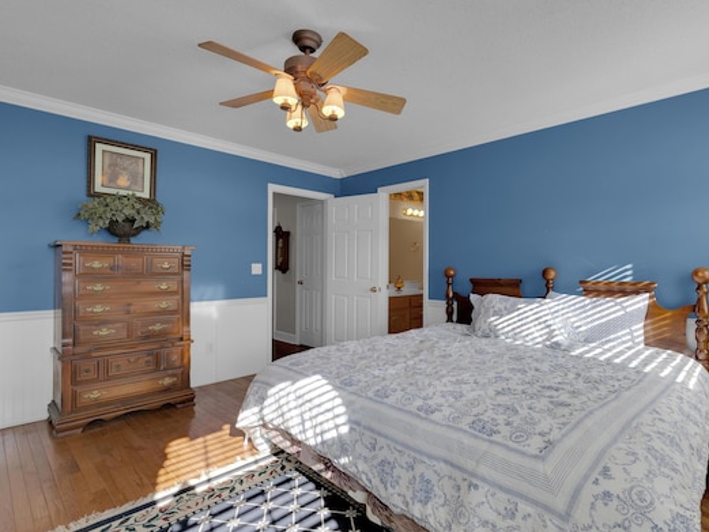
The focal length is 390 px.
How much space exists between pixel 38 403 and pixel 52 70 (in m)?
2.55

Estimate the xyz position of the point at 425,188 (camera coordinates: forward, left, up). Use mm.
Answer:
(4326, -817, 878)

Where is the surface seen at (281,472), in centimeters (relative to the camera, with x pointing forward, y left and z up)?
(236, 43, -125)

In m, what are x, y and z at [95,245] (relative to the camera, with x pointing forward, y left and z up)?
(3.13, 1.97, 0.15)

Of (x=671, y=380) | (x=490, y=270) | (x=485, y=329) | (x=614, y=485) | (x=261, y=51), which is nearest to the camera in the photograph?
(x=614, y=485)

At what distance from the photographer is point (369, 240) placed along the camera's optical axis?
183 inches

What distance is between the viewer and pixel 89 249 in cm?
310

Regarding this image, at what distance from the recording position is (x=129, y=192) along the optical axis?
3.73 metres

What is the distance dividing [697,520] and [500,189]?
3.10 metres

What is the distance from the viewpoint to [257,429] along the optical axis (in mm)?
2454

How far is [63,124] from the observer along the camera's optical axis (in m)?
3.42

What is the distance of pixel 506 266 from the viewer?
3.61 metres

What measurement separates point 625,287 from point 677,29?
66.9 inches

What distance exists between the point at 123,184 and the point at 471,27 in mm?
3226

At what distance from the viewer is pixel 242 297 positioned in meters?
4.49

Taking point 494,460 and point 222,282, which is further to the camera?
point 222,282

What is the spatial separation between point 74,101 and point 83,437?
8.65 ft

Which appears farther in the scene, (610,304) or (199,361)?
(199,361)

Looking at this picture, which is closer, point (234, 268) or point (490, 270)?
point (490, 270)

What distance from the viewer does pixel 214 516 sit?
6.49ft

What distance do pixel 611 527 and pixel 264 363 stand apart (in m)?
4.12

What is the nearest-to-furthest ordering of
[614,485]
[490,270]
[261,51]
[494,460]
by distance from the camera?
[614,485], [494,460], [261,51], [490,270]

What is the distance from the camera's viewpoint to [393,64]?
2.50 m
